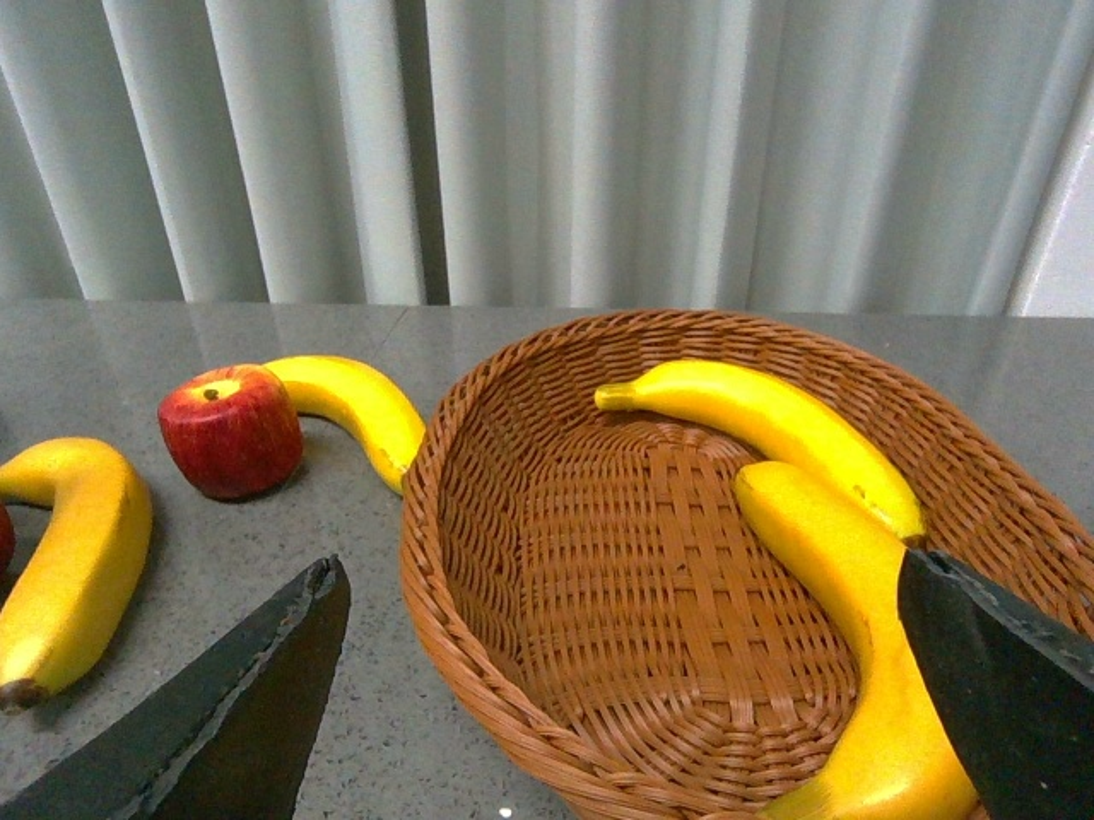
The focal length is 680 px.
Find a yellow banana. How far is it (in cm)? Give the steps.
Position in the image: (746, 402)
Edge pixels: (645, 374), (909, 487)
Span in the image = √((909 − 645)² + (487 − 374)²) = 287 px
Actual span ≈ 15.9 cm
Depth = focal length × actual span ÷ span in the image = 680 × 15.9 ÷ 287 = 37.7 cm
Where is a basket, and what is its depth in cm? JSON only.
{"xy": [599, 605], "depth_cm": 29.2}
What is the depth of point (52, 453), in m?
0.356
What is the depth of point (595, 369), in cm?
42.4
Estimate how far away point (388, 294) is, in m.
0.651
